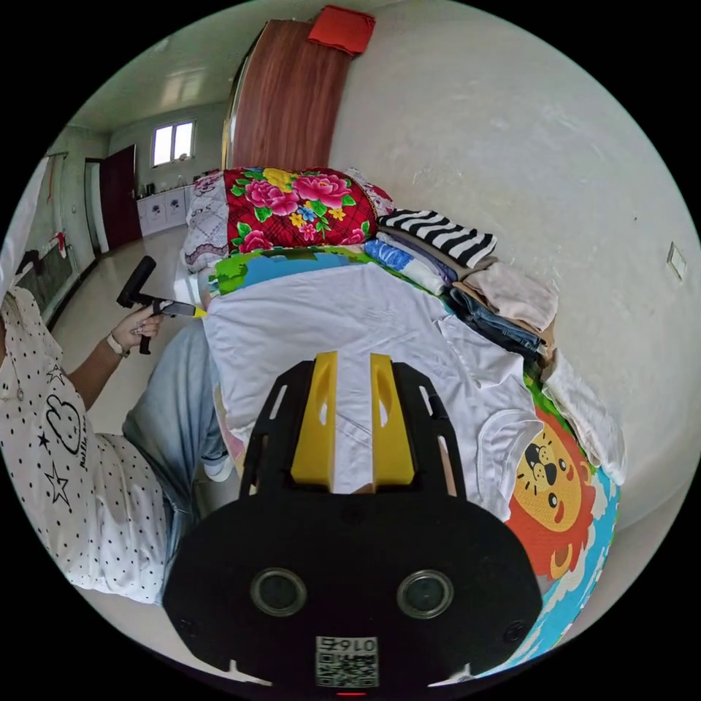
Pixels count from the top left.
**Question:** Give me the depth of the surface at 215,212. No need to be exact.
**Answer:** 71 cm.

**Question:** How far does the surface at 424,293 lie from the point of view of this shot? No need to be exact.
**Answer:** 84 cm.

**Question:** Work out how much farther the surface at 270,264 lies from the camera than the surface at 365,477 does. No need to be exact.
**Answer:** 48 cm.

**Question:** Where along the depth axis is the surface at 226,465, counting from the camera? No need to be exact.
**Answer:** 85 cm.

